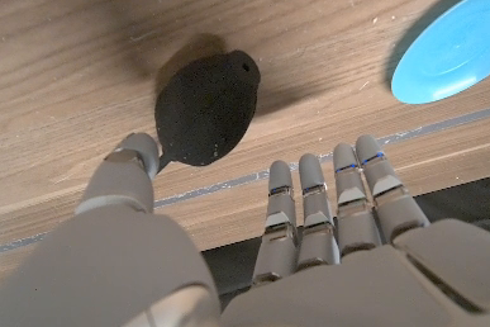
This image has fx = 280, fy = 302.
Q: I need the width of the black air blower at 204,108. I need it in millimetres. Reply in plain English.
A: About 58 mm across.
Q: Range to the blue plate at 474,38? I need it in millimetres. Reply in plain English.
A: It's roughly 196 mm from the lens.
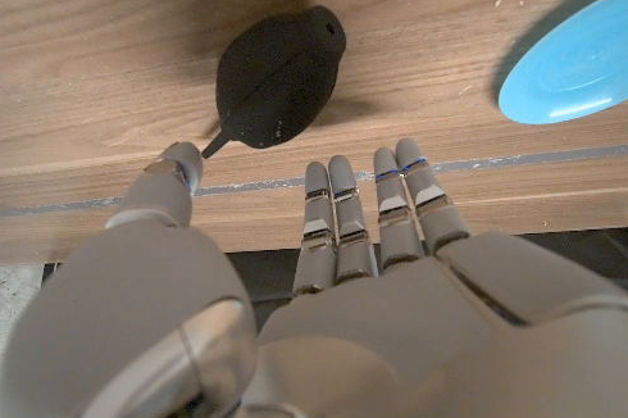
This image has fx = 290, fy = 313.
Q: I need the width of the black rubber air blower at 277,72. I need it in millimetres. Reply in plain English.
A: About 56 mm across.
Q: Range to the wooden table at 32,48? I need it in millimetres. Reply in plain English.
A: It's roughly 153 mm from the lens.
